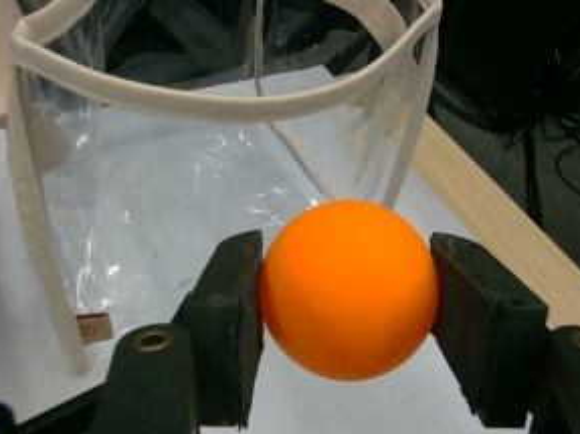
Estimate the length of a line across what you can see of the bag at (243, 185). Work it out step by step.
Physical size ≈ 23.2 cm
Opposite edges: (13, 185), (399, 185)
Size in the image = 399 - 13 = 386 px
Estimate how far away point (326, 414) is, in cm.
29.9
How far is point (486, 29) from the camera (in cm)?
143.5
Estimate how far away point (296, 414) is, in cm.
29.6
